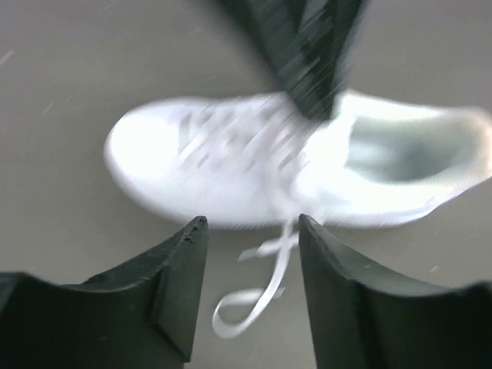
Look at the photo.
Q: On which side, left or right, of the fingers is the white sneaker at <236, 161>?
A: left
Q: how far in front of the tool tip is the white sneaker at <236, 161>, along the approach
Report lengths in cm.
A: 6.1
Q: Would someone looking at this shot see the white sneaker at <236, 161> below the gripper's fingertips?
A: no
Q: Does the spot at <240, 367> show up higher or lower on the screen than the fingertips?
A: lower
